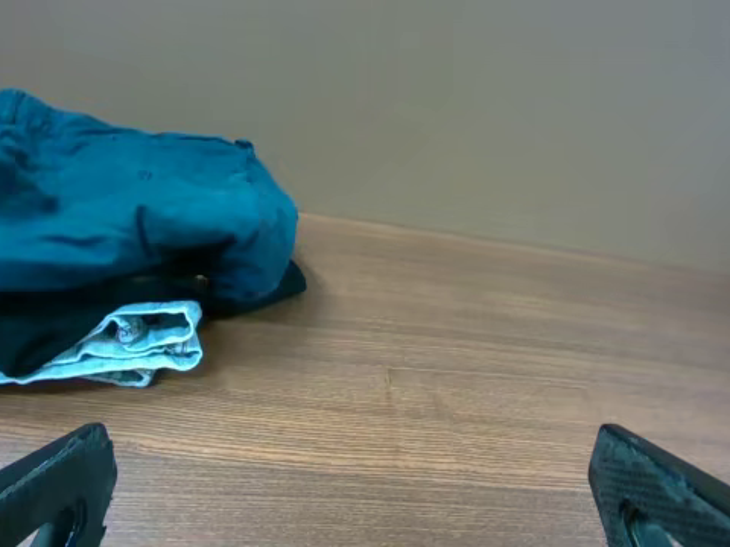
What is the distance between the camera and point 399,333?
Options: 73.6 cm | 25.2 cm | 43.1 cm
43.1 cm
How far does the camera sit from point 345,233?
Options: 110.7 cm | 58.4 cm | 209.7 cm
58.4 cm
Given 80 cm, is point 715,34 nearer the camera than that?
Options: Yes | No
Yes
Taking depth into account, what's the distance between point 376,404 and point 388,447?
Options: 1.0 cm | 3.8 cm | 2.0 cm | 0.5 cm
3.8 cm
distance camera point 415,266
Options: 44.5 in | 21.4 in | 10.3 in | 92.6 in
21.4 in
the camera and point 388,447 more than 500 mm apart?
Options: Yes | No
No
